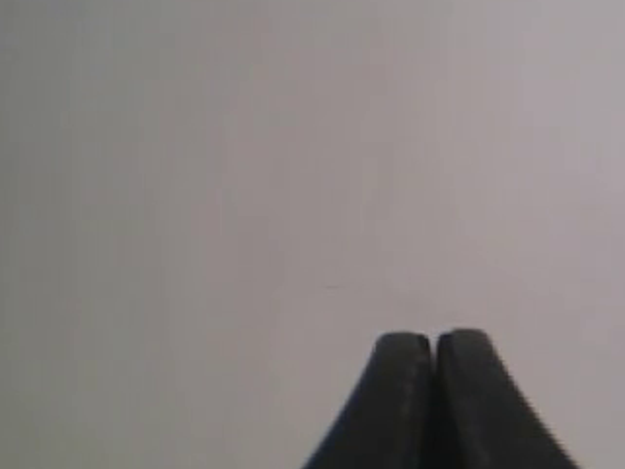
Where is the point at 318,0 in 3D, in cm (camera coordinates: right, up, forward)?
(0.4, 17.9, 72.7)

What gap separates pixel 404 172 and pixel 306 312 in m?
0.144

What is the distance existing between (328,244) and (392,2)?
194mm

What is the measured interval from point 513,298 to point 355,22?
23.7cm

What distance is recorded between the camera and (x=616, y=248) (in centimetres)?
64.6

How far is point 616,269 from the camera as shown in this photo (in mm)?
648

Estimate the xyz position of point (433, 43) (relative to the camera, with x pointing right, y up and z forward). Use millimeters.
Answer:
(87, 139, 687)

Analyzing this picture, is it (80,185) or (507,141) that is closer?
(507,141)

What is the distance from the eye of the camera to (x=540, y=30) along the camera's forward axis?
646mm

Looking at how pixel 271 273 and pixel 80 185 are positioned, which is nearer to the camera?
pixel 271 273

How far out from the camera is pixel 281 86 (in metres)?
0.755

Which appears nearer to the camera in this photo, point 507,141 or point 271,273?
point 507,141

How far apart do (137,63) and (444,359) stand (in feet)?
2.450

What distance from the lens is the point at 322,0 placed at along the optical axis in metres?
0.726

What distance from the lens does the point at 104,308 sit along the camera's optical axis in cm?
87.9

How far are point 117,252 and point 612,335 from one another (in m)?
0.429

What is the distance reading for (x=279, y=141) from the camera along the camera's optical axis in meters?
0.764

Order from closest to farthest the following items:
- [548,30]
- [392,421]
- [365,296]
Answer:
[392,421]
[548,30]
[365,296]

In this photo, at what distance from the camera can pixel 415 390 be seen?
10.0 centimetres

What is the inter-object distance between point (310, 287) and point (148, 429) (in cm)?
21.2

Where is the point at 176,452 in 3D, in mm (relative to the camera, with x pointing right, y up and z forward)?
(-114, -184, 866)

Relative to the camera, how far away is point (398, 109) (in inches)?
27.95

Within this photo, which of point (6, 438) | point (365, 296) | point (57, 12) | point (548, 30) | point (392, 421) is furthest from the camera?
point (6, 438)
